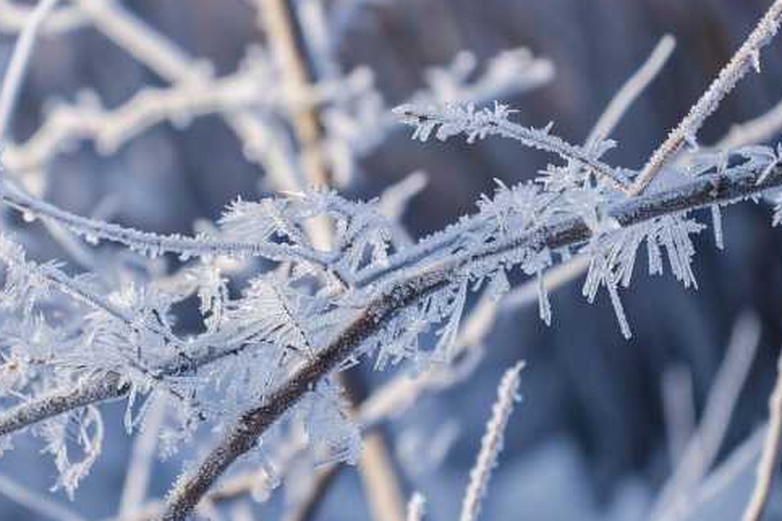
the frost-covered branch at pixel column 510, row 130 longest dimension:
61 mm
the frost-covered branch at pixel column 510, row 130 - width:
7 mm
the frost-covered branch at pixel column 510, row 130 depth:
472 mm
